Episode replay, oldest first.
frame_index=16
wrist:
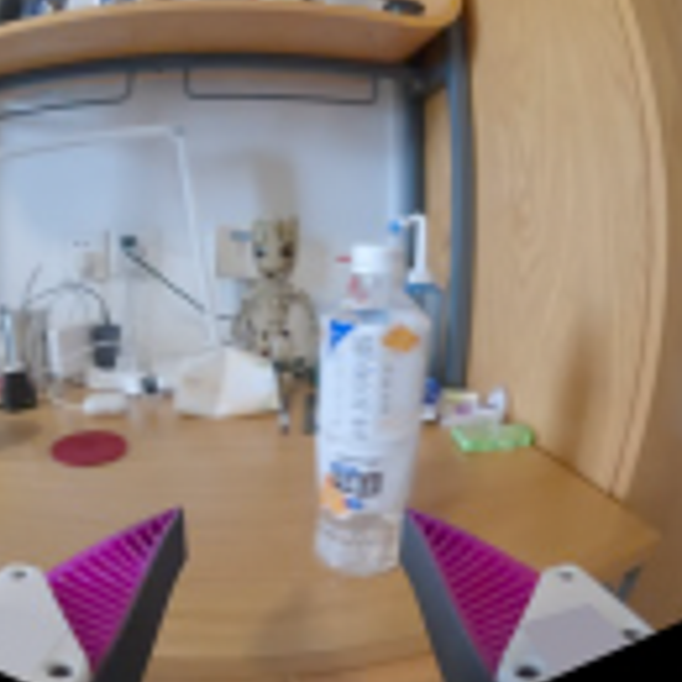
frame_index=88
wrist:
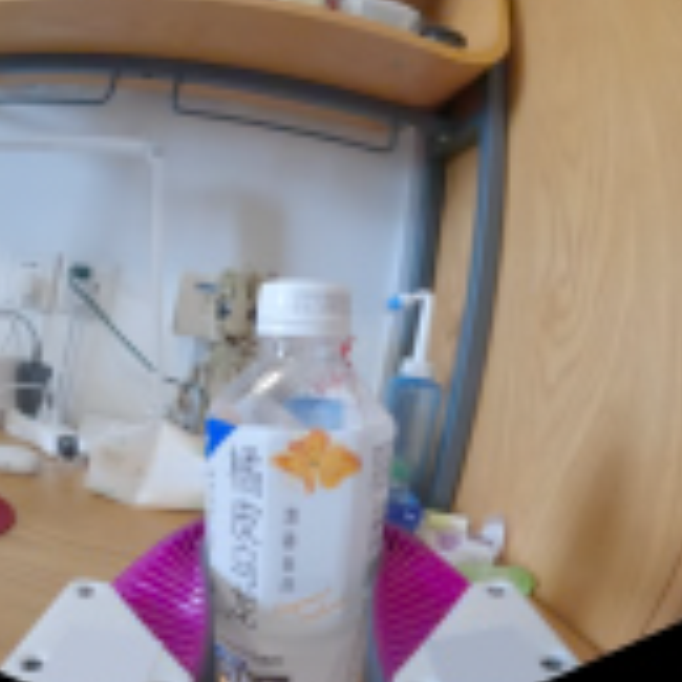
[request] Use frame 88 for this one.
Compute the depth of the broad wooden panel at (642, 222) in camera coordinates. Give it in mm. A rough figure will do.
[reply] Close to 290mm.
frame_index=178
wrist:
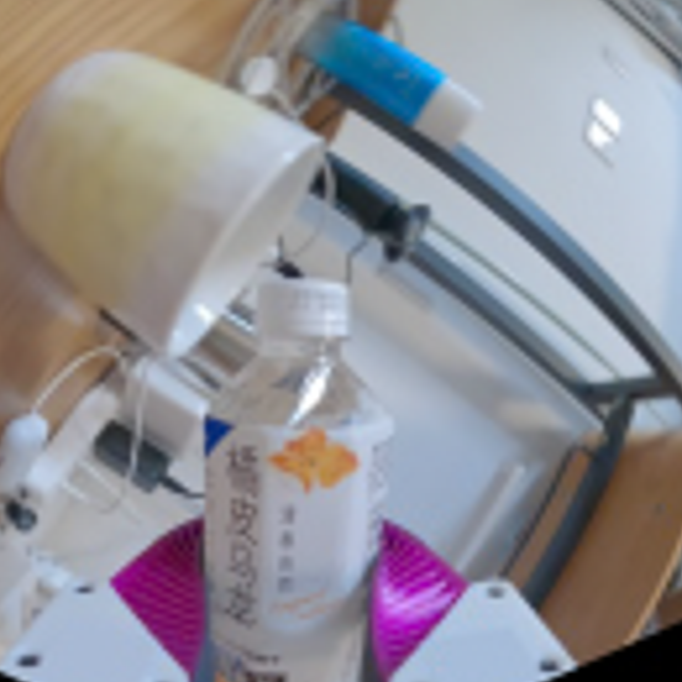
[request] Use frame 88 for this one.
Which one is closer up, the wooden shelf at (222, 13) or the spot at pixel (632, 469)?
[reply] The spot at pixel (632, 469) is closer.
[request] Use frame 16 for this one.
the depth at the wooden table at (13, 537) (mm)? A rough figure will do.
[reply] 253mm.
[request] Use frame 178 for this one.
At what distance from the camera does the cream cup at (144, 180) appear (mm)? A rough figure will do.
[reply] It's about 104mm away.
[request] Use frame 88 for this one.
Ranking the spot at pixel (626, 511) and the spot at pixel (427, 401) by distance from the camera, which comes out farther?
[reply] It's the spot at pixel (427, 401).
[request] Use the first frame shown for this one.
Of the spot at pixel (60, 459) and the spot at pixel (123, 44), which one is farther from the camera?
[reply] My answer is the spot at pixel (123, 44).
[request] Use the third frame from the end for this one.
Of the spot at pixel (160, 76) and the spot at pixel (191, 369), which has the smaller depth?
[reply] The closer one is the spot at pixel (191, 369).
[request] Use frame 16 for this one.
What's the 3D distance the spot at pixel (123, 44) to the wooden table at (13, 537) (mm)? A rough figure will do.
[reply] Approximately 607mm.
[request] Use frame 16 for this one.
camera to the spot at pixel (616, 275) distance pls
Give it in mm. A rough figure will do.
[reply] Roughly 356mm from the viewpoint.
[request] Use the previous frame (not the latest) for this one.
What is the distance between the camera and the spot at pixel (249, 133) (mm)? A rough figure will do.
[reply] Depth: 614mm.
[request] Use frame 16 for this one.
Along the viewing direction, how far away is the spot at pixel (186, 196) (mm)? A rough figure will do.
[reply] The depth is 693mm.
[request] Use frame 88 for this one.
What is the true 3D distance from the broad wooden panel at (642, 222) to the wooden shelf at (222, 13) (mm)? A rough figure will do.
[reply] The distance is about 434mm.
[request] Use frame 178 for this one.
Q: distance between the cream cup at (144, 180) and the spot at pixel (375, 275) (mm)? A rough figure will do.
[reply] My estimate is 443mm.
